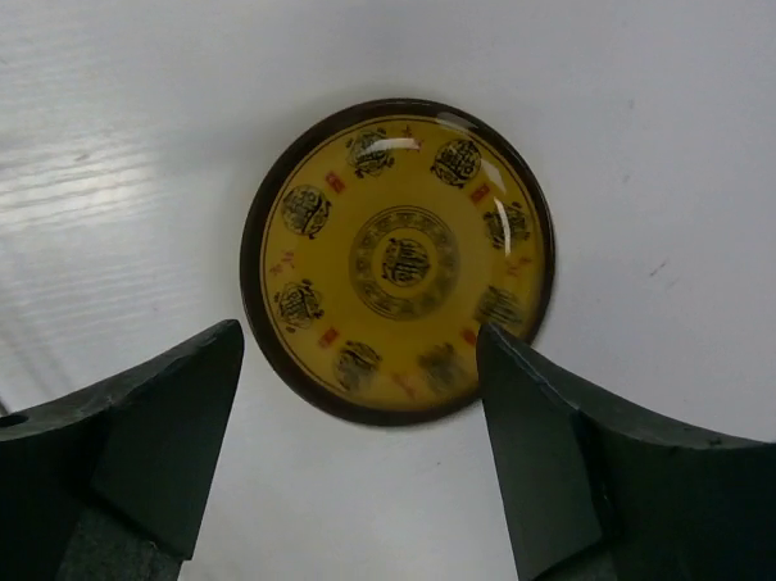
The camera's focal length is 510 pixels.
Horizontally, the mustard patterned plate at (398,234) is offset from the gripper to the right.
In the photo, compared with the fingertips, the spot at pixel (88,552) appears lower.
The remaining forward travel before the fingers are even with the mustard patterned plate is 3.3 in.
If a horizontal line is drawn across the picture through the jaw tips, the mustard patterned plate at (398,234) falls above it.
